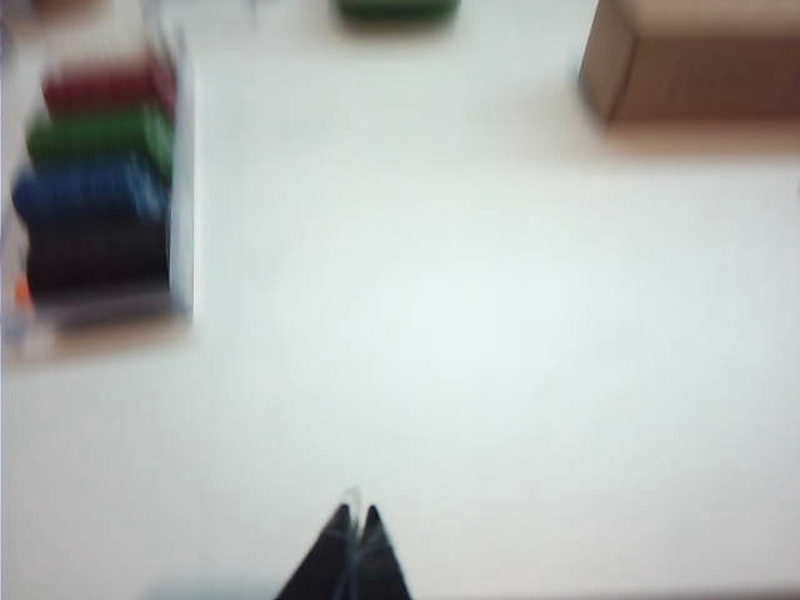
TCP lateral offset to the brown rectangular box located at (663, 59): right by 13.8 cm
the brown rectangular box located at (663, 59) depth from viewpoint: 29.7 cm
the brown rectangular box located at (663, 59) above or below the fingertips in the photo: above
